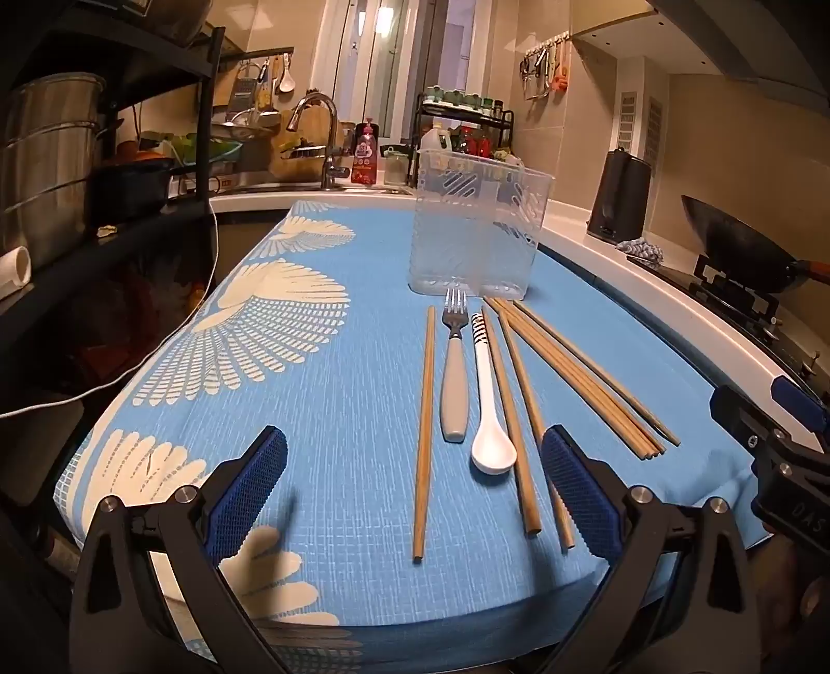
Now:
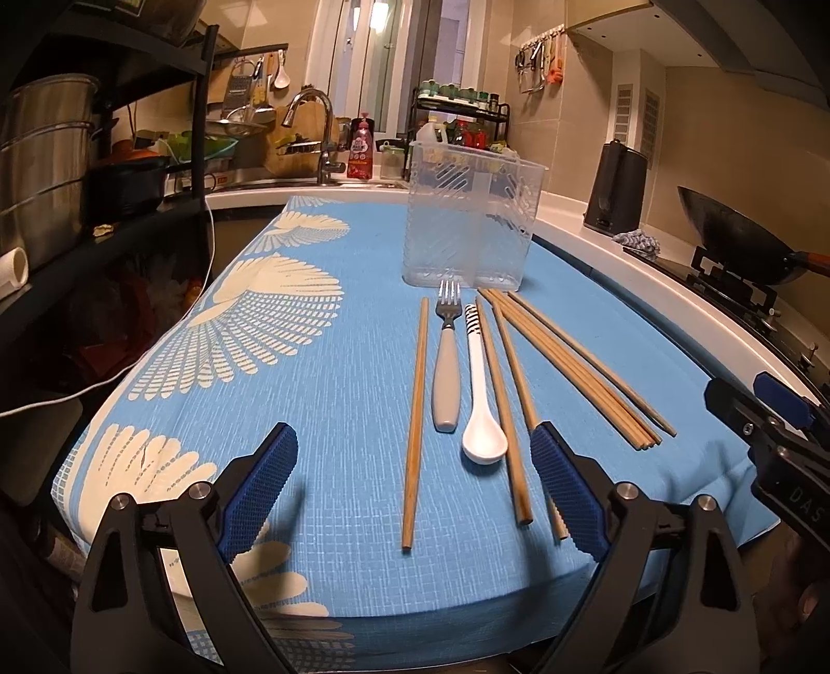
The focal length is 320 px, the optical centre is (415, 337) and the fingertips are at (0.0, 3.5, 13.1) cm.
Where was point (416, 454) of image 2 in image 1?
[425, 464]
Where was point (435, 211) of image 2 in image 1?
[443, 218]
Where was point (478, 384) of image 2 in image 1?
[485, 394]
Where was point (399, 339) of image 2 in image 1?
[406, 348]
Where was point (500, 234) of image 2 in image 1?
[507, 242]
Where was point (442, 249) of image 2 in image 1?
[449, 257]
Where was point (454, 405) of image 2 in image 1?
[463, 415]
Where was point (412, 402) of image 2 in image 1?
[421, 412]
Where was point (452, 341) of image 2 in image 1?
[459, 350]
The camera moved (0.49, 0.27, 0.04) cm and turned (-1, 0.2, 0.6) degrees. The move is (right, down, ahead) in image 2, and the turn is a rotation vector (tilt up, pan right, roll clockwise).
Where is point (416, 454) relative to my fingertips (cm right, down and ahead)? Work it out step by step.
In image 1: (425, 464)
Lens distortion: small
Without the rotation = (425, 464) rotated by (1, -0.2, -0.6) degrees = (425, 457)
Disparity in x = 425 - 416 = 9 px, too small to triangulate
Estimated depth ≈ 14.9 cm
Right of the camera ≈ 0.0 cm
Down from the camera ≈ 5.7 cm
From the fingertips = (right, down, depth) - fingertips = (0.0, 5.7, 14.9) - (0.0, 3.5, 13.1) = (0.0, 2.2, 1.8) cm
Would closing now pinch that exact spot? no
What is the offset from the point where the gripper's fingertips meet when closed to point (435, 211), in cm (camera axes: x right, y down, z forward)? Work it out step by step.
In image 1: (443, 218)
Lens distortion: small
Without the rotation = (443, 218) rotated by (1, -0.2, -0.6) degrees = (441, 211)
Disparity in x = 441 - 435 = 6 px, too small to triangulate
Estimated depth ≈ 30.8 cm
Right of the camera ≈ 2.0 cm
Down from the camera ≈ -12.9 cm
From the fingertips = (right, down, depth) - fingertips = (2.0, -12.9, 30.8) - (0.0, 3.5, 13.1) = (2.0, -16.4, 17.7) cm
Would closing now pinch that exact spot? no
